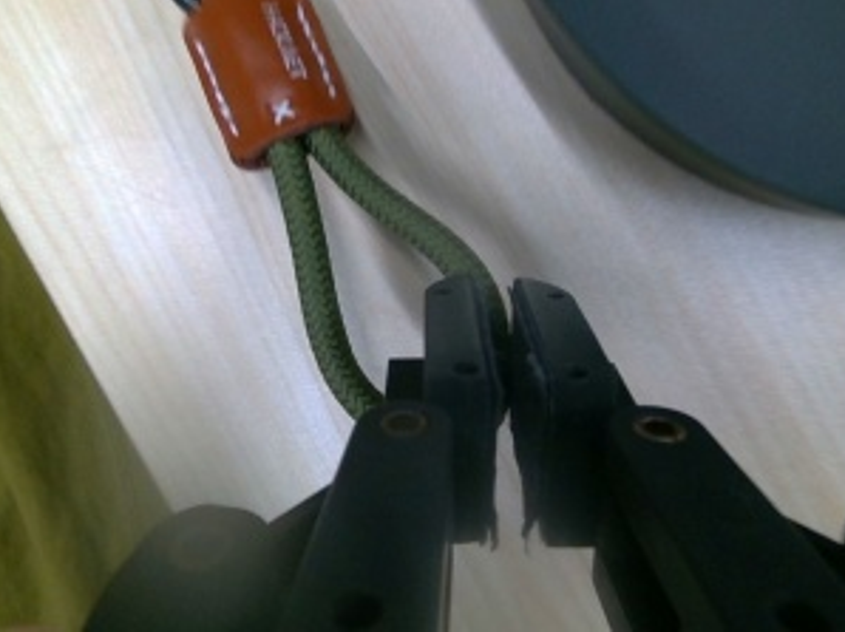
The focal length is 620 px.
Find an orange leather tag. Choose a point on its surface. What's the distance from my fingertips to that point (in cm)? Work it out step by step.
Where the fingertips would meet: pixel (487, 327), depth ≈ 11.2 cm
Orange leather tag: pixel (270, 77), depth ≈ 11.8 cm
Ahead = object depth - fingertip depth = 11.8 - 11.2 = 0.6 cm
Right of the fingertips ≈ -4.1 cm
Down from the fingertips ≈ -4.8 cm
Distance = sqrt(ahead^2 + right^2 + down^2) = sqrt(0.6^2 + (-4.1)^2 + (-4.8)^2) = 6.3 cm
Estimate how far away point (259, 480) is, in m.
0.14
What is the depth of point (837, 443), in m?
0.12
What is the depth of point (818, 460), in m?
0.12
